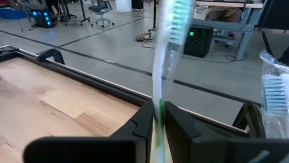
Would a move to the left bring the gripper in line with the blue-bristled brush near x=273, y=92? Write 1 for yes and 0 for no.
0

